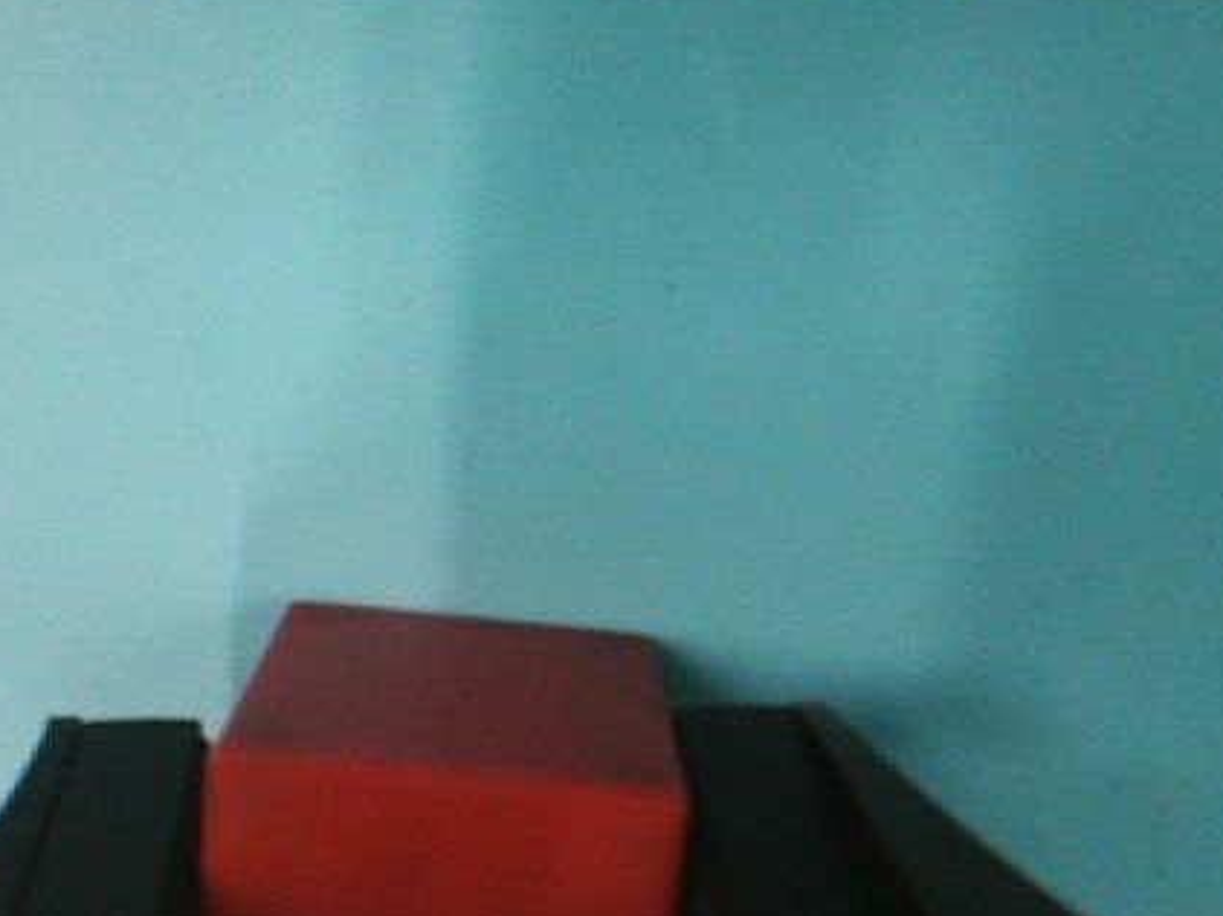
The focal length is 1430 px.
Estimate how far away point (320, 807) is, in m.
0.102
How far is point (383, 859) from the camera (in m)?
0.101
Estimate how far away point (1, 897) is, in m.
0.090
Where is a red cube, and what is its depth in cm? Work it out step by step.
Location: (447, 810)
Endpoints: (205, 883), (674, 896)
Apparent size = sqrt((674 - 205)^2 + (896 - 883)^2) = 469 px
Real size: about 3.3 cm
Distance from the camera = focal length * real size / apparent size = 1430 * 3.3 / 469 = 10.1 cm
